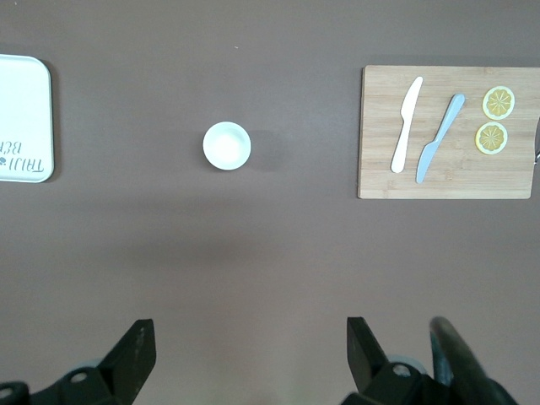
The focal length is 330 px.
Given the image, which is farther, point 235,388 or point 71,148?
point 235,388

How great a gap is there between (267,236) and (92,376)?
1.719 ft

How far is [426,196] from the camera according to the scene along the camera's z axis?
2.008 ft

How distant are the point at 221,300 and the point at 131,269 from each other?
18.5 cm

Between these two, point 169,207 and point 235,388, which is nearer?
point 169,207

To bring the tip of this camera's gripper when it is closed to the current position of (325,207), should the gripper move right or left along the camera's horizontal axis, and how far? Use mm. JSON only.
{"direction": "right", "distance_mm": 112}

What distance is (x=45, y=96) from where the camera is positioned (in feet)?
1.895

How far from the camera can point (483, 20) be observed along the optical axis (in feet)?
1.890

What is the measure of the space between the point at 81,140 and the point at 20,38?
0.648ft

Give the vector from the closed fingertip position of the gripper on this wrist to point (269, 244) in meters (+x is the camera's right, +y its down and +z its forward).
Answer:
(0.006, 0.018, 0.464)

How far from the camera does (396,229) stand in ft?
2.058

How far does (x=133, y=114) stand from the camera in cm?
59.0

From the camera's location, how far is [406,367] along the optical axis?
103 mm

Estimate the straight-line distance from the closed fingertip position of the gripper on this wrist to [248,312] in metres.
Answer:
0.509

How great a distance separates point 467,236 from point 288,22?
52.5 cm

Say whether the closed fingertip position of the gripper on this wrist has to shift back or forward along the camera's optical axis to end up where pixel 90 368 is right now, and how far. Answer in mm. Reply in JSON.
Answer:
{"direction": "back", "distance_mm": 56}

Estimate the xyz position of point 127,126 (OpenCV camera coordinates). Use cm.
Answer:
(-26.3, -14.0, 59.3)

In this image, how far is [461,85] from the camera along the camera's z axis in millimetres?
582

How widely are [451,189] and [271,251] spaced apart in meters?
0.361

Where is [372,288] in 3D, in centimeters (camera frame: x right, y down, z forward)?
(19.9, 16.8, 64.4)

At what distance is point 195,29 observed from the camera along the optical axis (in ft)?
1.873

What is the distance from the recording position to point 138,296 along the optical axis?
0.639 metres

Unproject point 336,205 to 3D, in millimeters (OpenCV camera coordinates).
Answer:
(122, 3, 619)

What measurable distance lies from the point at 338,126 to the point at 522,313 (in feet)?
1.751
